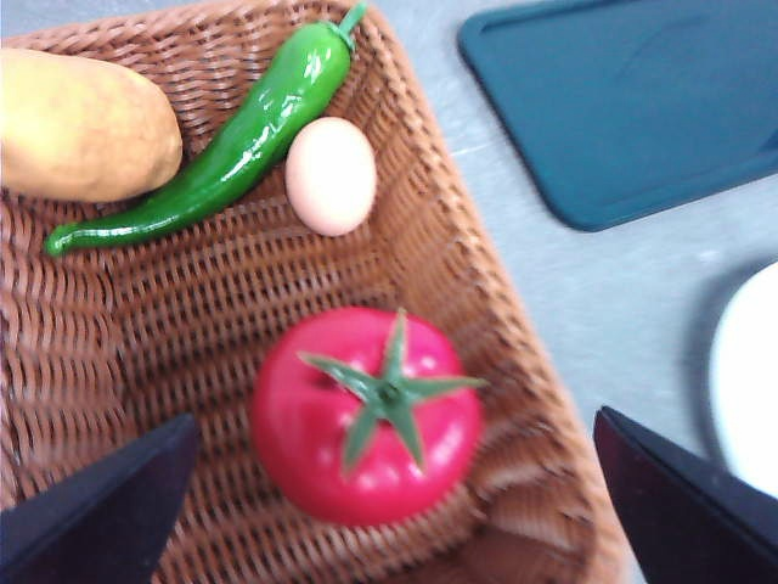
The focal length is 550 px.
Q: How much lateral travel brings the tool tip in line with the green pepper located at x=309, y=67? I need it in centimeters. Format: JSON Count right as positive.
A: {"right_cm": -4.3}
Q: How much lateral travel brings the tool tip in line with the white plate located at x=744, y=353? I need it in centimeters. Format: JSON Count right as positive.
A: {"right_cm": 17.4}
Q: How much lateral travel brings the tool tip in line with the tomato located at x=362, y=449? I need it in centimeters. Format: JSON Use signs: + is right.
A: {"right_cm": -1.2}
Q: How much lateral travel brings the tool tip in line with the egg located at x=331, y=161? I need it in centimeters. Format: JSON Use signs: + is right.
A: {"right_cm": -3.2}
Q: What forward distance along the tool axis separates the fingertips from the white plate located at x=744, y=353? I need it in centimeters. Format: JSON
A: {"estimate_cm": 14.8}
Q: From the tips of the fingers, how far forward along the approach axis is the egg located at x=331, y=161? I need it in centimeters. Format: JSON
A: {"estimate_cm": 15.1}
